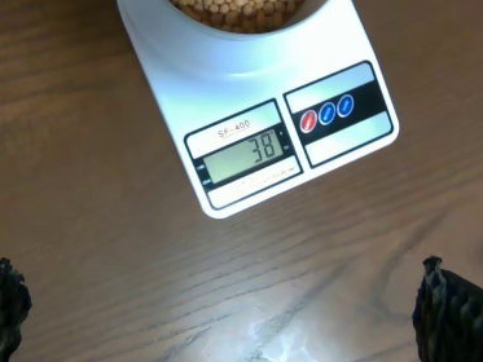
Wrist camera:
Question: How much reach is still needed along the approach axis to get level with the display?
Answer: 185 millimetres

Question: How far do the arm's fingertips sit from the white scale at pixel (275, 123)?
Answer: 199 millimetres

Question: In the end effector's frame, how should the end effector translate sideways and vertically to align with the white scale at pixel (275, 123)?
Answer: Right: 34 millimetres, then down: 41 millimetres

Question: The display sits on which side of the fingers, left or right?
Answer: Right

